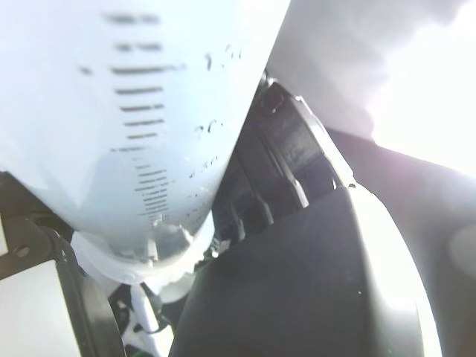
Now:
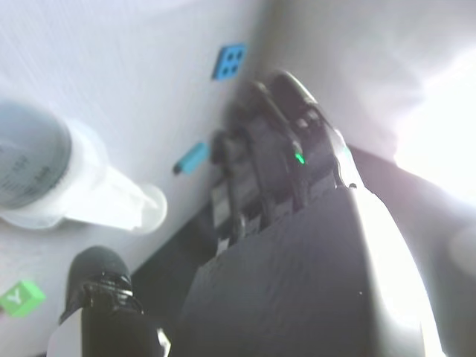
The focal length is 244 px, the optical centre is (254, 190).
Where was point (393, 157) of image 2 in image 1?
[371, 135]
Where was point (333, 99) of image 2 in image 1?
[305, 84]
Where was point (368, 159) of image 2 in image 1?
[348, 141]
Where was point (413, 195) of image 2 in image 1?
[395, 171]
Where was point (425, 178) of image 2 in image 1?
[404, 152]
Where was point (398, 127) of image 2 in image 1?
[370, 105]
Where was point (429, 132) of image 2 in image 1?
[399, 106]
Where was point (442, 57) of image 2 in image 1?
[399, 31]
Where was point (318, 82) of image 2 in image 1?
[289, 69]
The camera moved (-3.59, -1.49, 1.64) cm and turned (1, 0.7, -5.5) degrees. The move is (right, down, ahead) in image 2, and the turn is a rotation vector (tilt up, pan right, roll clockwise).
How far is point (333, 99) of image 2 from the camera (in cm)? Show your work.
Same point in image 1: (305, 84)
Lens distortion: small
With the camera's turn undone = (305, 84) rotated by (-1, -0.7, 5.5) degrees = (311, 94)
Disparity in x = 311 - 333 = -22 px
Pixels from centre = 311 - 254 = 57 px
Depth = (focal length * move right - pixels from centre * move ahead) / disparity = (244 * (-3.59) - 57 * 1.64) / (-22) = (-875.96 - 93.48) / (-22) = -969.44 / (-22) = 44.1 cm
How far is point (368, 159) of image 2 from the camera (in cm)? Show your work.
Same point in image 1: (348, 141)
Lens distortion: small
With the camera's turn undone = (348, 141) rotated by (-1, -0.7, 5.5) degrees = (348, 155)
Disparity in x = 348 - 368 = -20 px
Pixels from centre = 348 - 254 = 94 px
Depth = (focal length * move right - pixels from centre * move ahead) / disparity = (244 * (-3.59) - 94 * 1.64) / (-20) = (-875.96 - 154.16) / (-20) = -1030.12 / (-20) = 51.5 cm
